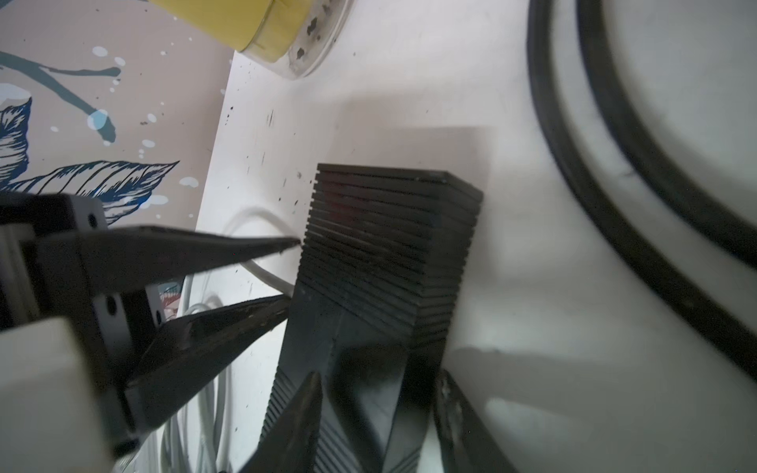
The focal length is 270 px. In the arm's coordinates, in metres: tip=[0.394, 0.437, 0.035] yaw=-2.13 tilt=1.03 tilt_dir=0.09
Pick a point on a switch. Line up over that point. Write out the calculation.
Switch: pixel (389, 246)
Spot straight below the gripper: (375, 384)
Error right in the picture ≈ 0.018 m
Error up in the picture ≈ 0.043 m
Picture right, in the arm's axes = (cos(yaw), sin(yaw)) = (cos(-2.13), sin(-2.13)) = (-0.531, -0.848)
Picture up, in the arm's axes = (-sin(yaw), cos(yaw)) = (0.848, -0.531)
Move = error right × picture right + error up × picture up = 0.018 × (-0.531, -0.848) + 0.043 × (0.848, -0.531) = (0.027, -0.038) m
Goal = tip + move = (0.394, 0.437) + (0.027, -0.038) = (0.421, 0.399) m
Distance to move = √(0.027² + (-0.038)²) = 0.047 m
Lined up to begin with (within 0.02 m)? 0.047 ≥ 0.02, so no
